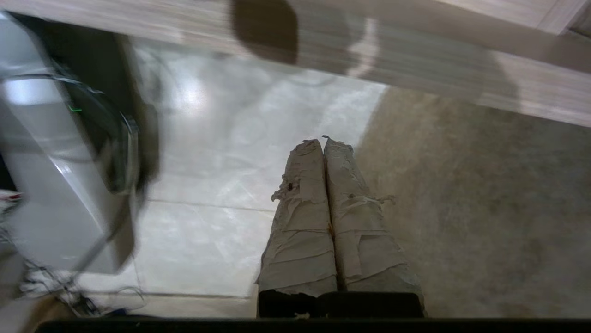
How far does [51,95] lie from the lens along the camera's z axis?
357mm

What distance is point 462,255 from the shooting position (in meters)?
0.383

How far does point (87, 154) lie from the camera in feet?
1.379

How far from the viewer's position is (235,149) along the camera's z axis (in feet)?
2.141

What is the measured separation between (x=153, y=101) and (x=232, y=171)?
0.734ft

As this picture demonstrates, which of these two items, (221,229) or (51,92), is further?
(221,229)

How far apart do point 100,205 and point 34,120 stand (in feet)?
0.519

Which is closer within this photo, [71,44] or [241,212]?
[71,44]

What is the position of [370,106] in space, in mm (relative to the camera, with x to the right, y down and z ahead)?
(149, -136, 625)

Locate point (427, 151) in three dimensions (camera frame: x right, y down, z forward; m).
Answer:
(0.201, -0.031, 0.469)

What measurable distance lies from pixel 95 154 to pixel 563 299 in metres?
0.588

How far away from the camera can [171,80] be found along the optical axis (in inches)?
21.34

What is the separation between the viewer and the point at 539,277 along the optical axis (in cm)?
29.2

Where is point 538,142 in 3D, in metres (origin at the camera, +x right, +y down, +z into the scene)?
(0.241, -0.028, 0.297)

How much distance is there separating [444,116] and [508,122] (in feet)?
0.354

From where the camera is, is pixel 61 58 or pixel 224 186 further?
pixel 224 186

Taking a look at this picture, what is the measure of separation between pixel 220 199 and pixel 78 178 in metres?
0.343

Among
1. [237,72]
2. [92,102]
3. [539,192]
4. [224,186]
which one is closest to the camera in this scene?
[539,192]

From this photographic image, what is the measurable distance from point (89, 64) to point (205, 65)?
0.185 m

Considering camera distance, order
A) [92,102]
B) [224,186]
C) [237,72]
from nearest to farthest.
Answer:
[92,102], [237,72], [224,186]

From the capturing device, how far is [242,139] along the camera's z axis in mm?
640

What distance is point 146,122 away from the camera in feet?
1.930

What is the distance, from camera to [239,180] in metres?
0.708
